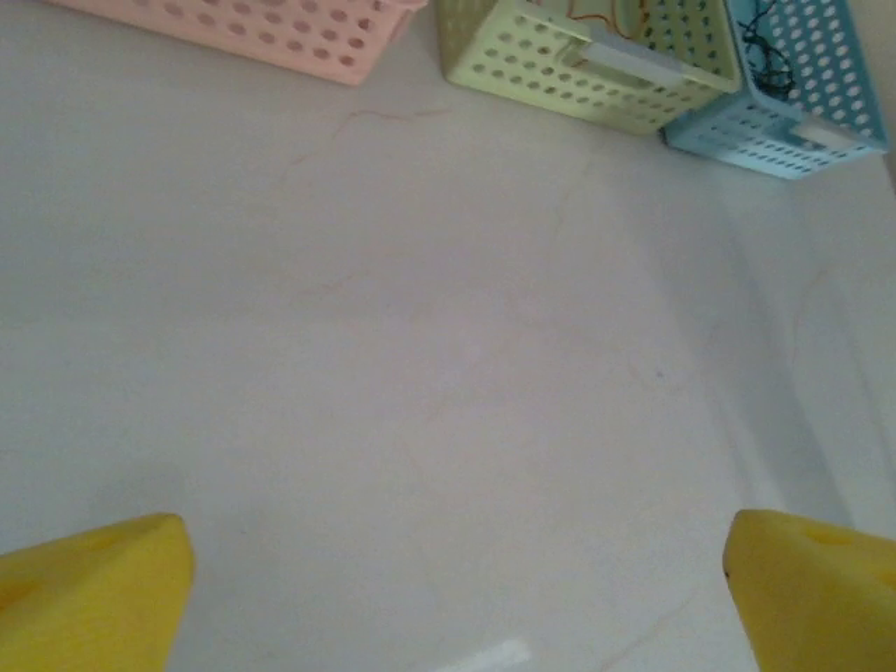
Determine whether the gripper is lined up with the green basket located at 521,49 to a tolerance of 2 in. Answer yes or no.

No

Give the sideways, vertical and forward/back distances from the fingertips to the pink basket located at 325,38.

Left: 2.7 in / up: 3.5 in / forward: 10.1 in

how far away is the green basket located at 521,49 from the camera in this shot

13.2 in

